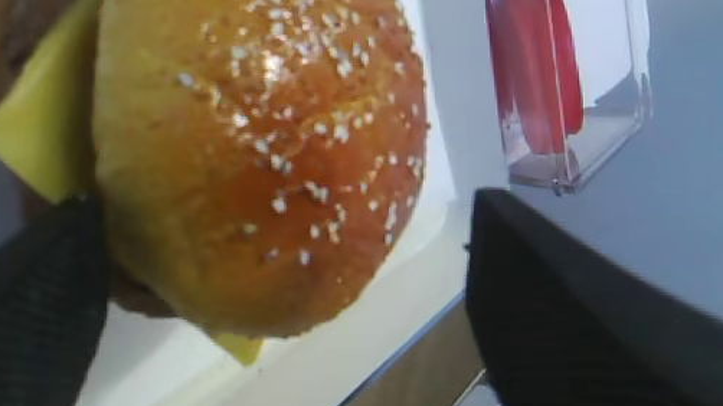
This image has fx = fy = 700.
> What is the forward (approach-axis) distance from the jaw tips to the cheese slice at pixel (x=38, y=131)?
0.7 cm
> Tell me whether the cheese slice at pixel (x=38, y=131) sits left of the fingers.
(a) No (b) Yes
(b)
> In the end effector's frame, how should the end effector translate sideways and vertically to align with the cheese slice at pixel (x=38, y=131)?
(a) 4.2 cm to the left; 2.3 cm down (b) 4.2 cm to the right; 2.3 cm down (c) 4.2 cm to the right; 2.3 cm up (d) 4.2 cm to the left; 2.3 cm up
(d)
